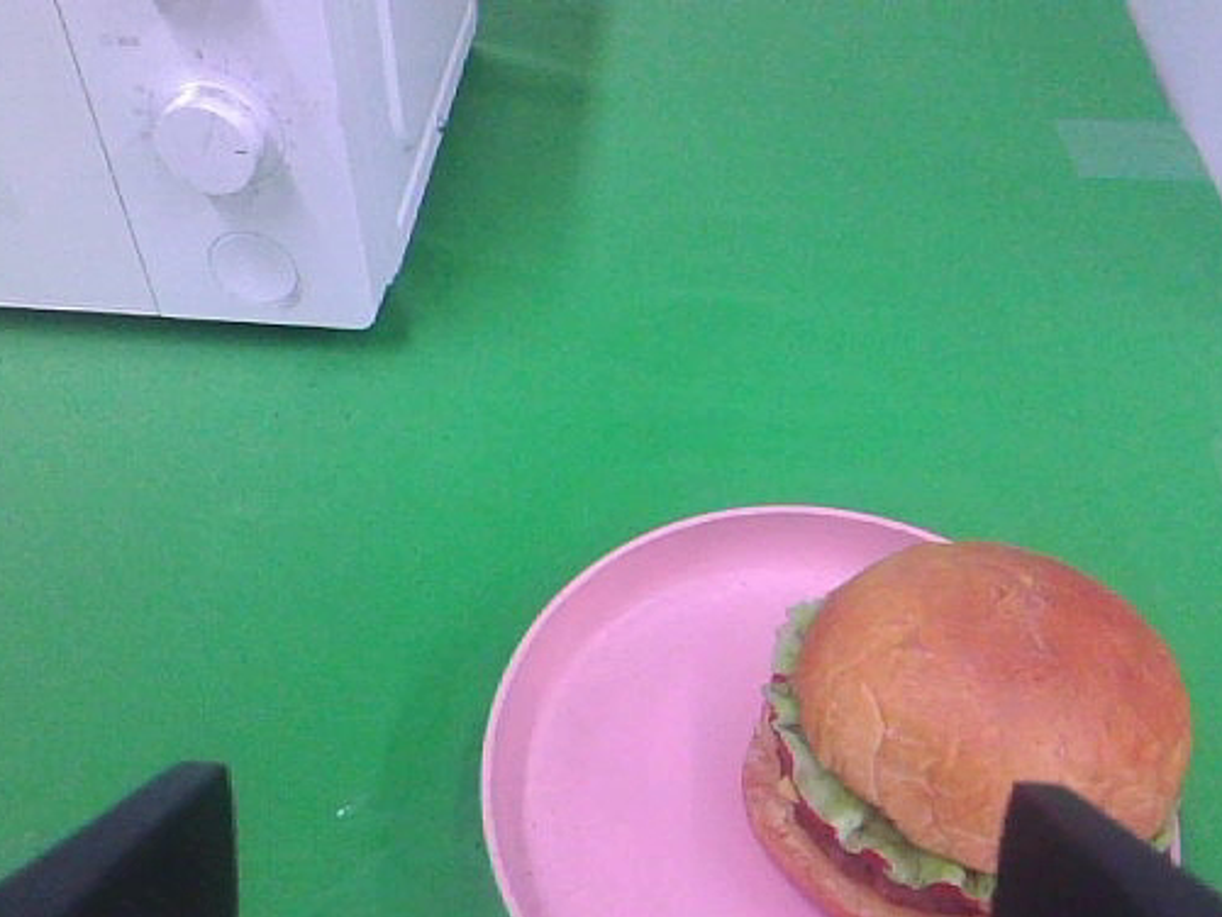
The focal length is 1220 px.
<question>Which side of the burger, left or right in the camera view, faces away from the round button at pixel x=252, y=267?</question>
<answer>right</answer>
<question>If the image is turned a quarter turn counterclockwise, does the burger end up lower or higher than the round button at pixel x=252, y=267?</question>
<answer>higher</answer>
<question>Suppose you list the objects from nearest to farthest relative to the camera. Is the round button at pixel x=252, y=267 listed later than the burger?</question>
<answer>yes</answer>
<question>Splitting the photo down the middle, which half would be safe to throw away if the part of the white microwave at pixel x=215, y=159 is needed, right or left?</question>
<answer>right</answer>
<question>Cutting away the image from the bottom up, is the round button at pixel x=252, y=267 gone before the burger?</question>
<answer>no</answer>
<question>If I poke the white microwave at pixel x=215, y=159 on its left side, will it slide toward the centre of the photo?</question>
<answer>yes</answer>
